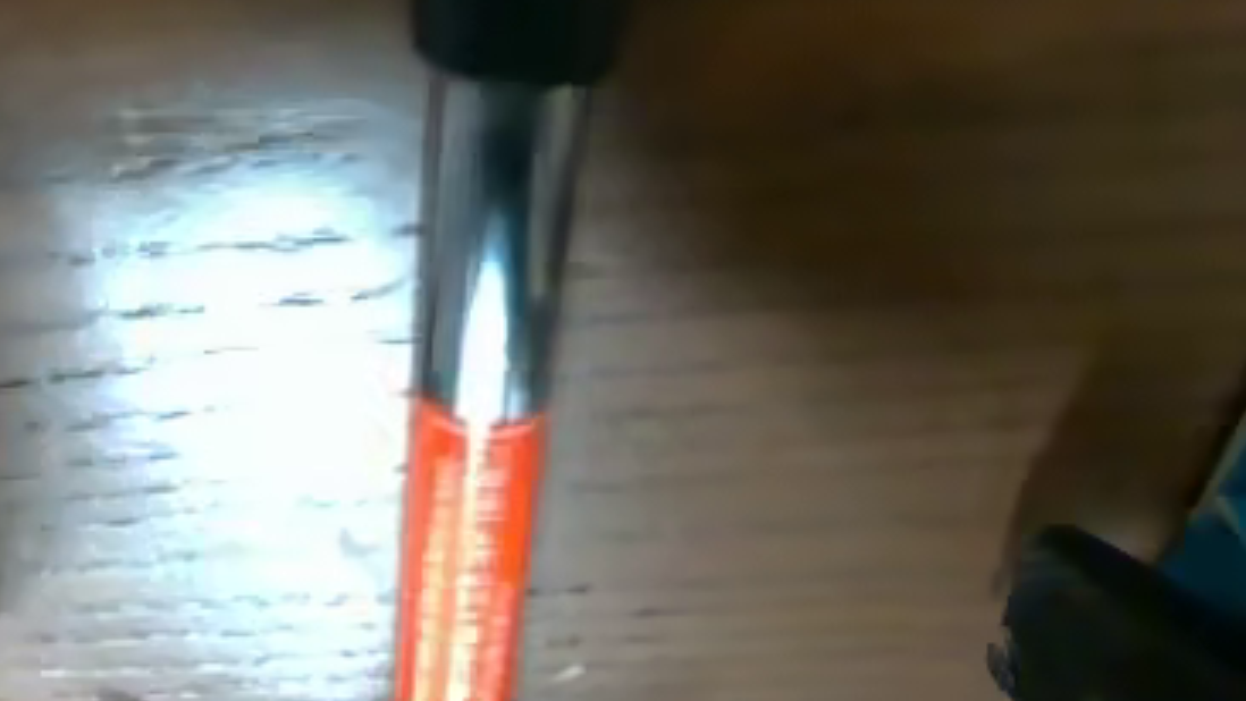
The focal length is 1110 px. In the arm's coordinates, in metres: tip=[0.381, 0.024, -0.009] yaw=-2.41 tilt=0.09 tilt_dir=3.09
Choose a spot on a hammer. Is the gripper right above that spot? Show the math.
Hammer: pixel (485, 457)
Spot straight below the gripper: (464, 622)
Error right in the picture ≈ 0.002 m
Error up in the picture ≈ 0.023 m
Picture right, in the arm's axes = (cos(yaw), sin(yaw)) = (cos(-2.41), sin(-2.41)) = (-0.744, -0.668)
Picture up, in the arm's axes = (-sin(yaw), cos(yaw)) = (0.668, -0.744)
Move = error right · picture right + error up · picture up = 0.002 · (-0.744, -0.668) + 0.023 · (0.668, -0.744) = (0.014, -0.018) m
New position = tip + move = (0.381, 0.024) + (0.014, -0.018) = (0.395, 0.006) m
Length of the move = √(0.014² + (-0.018)²) = 0.023 m
Lined up (within 0.02 m)? 0.023 ≥ 0.02, so no
